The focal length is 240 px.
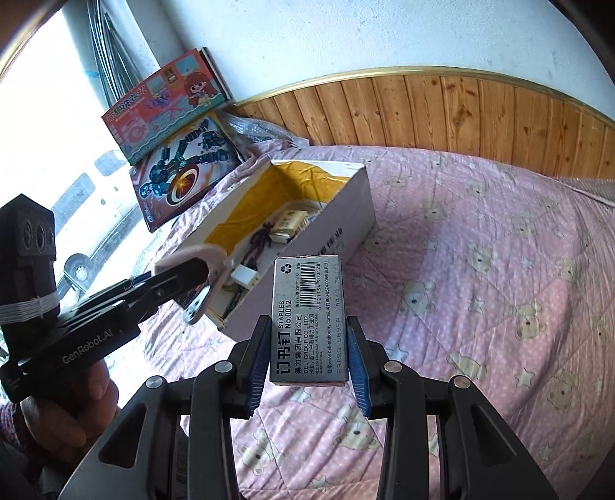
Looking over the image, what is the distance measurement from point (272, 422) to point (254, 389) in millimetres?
238

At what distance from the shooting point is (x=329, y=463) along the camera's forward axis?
0.192m

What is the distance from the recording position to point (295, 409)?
9.80 inches

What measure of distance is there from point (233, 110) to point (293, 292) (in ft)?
3.105

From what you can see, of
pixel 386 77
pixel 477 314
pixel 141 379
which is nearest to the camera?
pixel 477 314

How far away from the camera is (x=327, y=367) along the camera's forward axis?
0.096 m

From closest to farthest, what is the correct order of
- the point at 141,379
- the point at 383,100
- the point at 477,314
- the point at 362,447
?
the point at 362,447 → the point at 477,314 → the point at 141,379 → the point at 383,100

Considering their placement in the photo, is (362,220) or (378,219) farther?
(378,219)

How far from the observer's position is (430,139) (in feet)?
1.605

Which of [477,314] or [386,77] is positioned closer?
[477,314]

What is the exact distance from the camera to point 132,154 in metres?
0.669

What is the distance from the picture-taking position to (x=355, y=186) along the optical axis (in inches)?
12.50

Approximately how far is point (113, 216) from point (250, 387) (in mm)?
4751

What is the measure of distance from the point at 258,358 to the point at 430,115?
24.12 inches

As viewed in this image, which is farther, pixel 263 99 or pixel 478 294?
pixel 263 99

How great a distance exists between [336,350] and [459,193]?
439mm

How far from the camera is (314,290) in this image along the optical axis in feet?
0.379

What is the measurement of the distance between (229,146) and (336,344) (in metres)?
0.821

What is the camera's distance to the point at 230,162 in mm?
732

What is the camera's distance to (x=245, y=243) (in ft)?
1.552

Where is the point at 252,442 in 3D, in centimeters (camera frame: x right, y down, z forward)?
(-7.1, 23.0, 23.0)

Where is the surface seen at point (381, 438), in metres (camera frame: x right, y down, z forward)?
(0.080, 0.193, 0.196)

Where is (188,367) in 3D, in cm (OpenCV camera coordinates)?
(-20.1, 17.9, 33.6)
